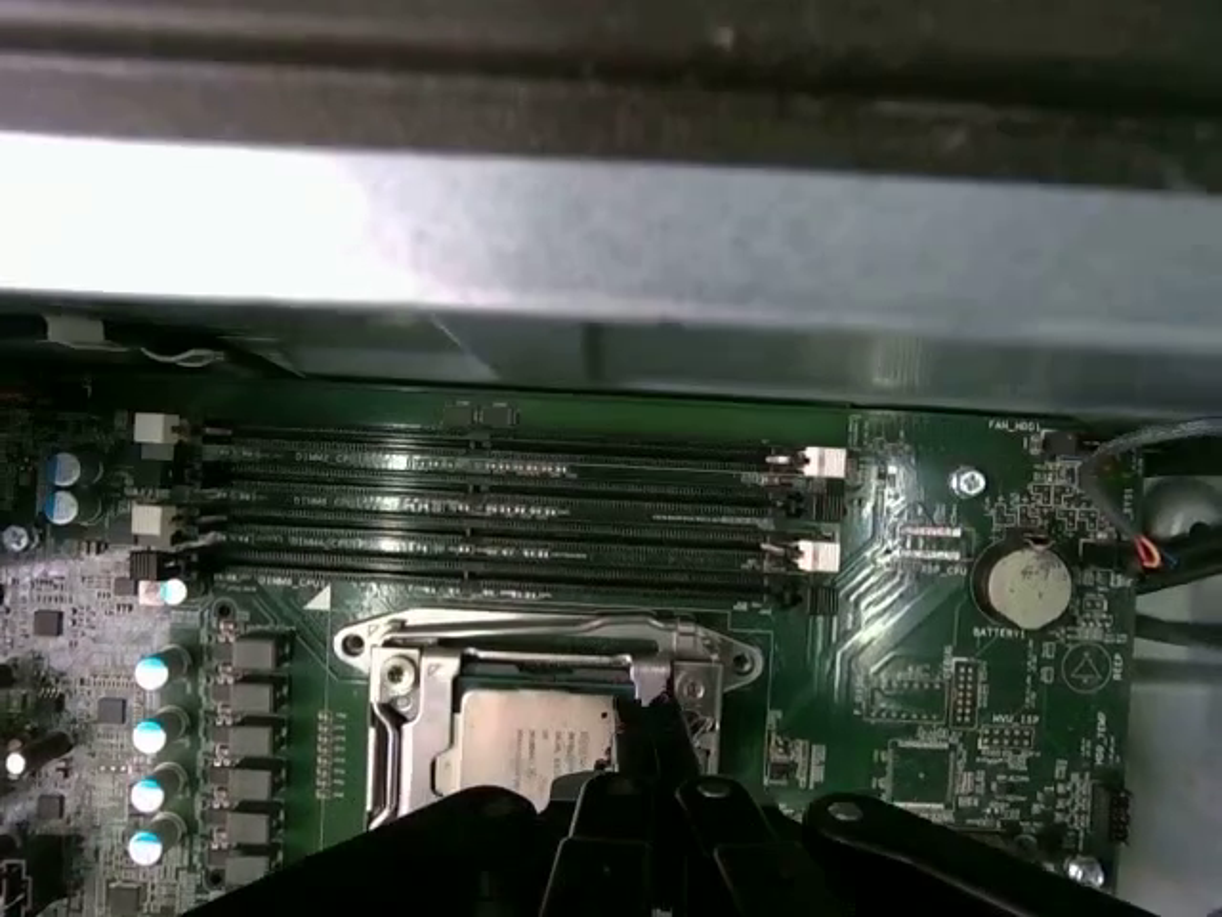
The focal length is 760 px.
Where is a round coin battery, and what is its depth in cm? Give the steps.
Position in the image: (1033, 583)
Edges: (970, 583), (1072, 583)
Apparent size = 1072 - 970 = 102 px
True size ~ 2.3 cm
Depth = focal length * true size / apparent size = 760 * 2.3 / 102 = 17.1 cm
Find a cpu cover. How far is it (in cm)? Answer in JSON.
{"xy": [554, 661], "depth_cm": 17.9}
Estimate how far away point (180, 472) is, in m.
0.167
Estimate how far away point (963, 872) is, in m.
0.094
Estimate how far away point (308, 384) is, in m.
0.180
